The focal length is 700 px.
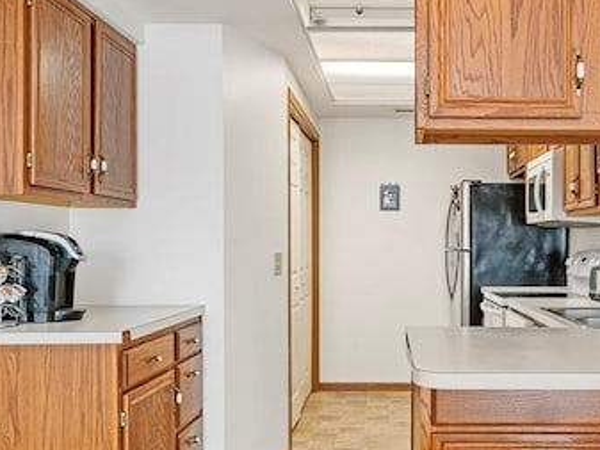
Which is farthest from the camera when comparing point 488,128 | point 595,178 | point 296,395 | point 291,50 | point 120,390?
point 296,395

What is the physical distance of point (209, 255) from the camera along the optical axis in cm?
327

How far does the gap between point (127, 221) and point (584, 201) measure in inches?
84.1

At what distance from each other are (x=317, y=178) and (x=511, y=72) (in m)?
3.74

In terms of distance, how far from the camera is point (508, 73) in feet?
5.71

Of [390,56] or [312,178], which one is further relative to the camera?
[312,178]

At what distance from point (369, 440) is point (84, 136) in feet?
7.85

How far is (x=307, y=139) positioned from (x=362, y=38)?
5.57ft

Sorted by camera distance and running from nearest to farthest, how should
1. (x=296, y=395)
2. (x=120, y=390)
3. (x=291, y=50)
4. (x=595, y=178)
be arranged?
(x=120, y=390)
(x=595, y=178)
(x=291, y=50)
(x=296, y=395)

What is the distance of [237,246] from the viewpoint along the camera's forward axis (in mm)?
3389

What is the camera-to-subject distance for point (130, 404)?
2.43 meters

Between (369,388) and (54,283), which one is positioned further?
(369,388)

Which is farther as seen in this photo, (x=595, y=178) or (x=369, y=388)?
(x=369, y=388)

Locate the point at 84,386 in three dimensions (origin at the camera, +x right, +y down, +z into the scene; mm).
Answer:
(-671, 515, 2342)

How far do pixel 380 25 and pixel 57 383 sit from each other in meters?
2.13

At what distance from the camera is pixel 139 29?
3.32 meters

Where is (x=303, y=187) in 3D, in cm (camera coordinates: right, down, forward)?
(4, -26, 505)

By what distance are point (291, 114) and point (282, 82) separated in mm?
330

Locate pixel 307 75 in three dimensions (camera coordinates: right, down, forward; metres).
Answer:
(0.05, -0.89, 4.26)

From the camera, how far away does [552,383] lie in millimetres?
1566

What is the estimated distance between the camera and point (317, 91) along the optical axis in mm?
4668

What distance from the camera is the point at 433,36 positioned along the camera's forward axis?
1757mm

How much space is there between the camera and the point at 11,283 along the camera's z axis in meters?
2.61
